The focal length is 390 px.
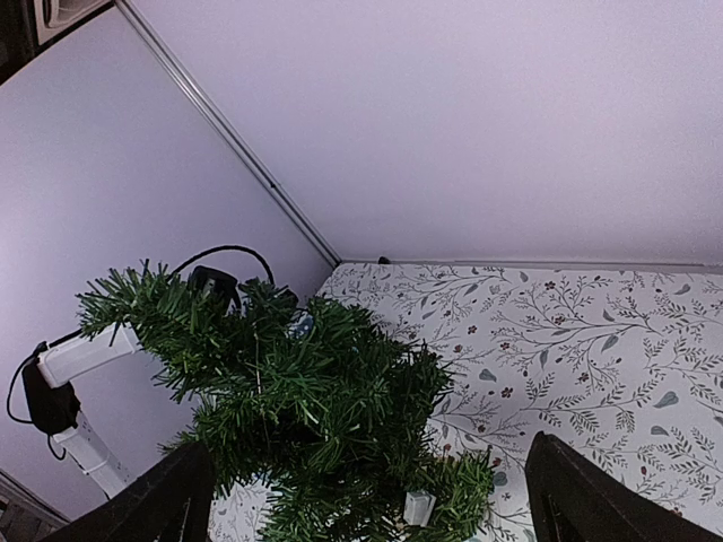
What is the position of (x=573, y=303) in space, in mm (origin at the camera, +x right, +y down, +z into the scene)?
(312, 50, 514)

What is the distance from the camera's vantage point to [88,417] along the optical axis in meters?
0.690

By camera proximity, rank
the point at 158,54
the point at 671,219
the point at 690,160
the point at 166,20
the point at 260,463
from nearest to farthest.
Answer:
the point at 260,463, the point at 690,160, the point at 671,219, the point at 166,20, the point at 158,54

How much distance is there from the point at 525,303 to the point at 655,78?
38.4 centimetres

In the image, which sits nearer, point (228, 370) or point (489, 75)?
point (228, 370)

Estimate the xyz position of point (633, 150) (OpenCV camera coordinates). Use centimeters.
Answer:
(33.7, -14.8, 38.4)

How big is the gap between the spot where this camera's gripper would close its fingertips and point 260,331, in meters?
0.150

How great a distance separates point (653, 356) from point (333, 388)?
41.6 centimetres

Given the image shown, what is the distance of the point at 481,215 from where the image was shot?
0.643 meters

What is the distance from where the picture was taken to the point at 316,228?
104.0 centimetres

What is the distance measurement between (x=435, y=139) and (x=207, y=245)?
59.9 centimetres

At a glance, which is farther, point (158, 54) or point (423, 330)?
point (158, 54)

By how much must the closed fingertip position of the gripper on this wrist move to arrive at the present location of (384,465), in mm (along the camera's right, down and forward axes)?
(13, 77, 138)

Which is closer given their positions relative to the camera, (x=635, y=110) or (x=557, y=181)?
(x=635, y=110)

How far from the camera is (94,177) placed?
69.6 cm

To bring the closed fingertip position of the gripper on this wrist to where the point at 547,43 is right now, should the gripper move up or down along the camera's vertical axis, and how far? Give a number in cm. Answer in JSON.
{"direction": "up", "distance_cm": 31.3}

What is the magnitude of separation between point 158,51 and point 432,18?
71.0 centimetres

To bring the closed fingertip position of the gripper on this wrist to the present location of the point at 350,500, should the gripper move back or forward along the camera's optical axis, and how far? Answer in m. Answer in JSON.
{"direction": "forward", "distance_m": 0.113}

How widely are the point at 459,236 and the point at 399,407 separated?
53.0 centimetres

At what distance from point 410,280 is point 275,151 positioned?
43.3 cm

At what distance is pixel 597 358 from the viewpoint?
1.409 ft

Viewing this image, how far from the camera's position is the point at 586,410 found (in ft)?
1.282

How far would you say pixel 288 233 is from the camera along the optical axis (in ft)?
3.357

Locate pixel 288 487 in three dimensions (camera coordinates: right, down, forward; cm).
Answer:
(-4.9, 14.2, 22.0)

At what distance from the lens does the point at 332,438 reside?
0.204 meters

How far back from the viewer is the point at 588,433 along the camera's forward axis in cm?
37.0

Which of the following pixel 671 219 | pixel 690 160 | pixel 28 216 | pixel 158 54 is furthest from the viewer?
pixel 158 54
